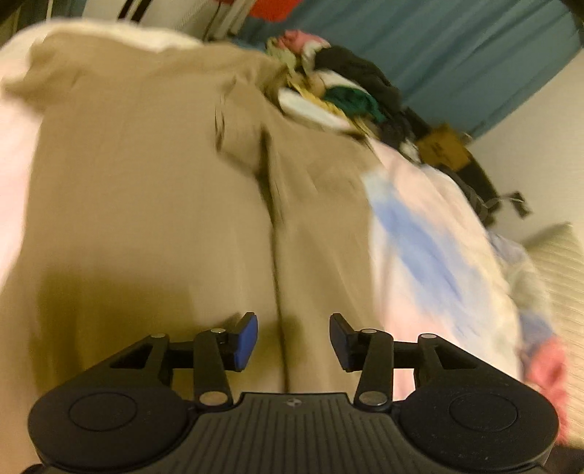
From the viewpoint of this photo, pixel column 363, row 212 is 34.2 cm away.
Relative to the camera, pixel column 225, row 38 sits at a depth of 71.0 cm.
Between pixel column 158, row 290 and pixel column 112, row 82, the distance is 22.1 cm.
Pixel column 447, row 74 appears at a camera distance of 115.1 cm.
